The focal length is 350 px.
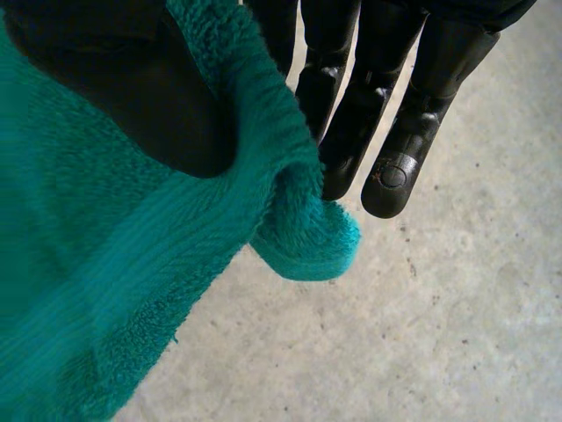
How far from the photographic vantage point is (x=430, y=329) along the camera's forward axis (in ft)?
2.110

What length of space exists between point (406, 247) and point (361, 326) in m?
0.175

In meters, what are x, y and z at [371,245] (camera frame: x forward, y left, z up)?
(0.647, -0.176, -0.070)

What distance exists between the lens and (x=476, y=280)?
69.2 centimetres

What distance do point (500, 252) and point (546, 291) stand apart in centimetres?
13.5

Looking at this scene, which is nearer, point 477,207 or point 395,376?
point 395,376

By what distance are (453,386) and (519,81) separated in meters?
0.722

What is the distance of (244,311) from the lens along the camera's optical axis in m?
0.563

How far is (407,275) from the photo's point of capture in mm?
654

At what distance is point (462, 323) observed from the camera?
66.3 cm

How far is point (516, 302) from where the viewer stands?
27.80 inches

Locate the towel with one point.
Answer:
[133, 291]

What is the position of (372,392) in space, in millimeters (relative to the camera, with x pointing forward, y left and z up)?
(591, -163, -317)

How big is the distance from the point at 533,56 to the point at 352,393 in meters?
0.912

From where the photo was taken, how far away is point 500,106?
0.803m

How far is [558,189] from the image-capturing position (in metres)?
0.801

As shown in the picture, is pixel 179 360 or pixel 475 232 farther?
pixel 475 232

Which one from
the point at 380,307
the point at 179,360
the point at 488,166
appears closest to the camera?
the point at 179,360
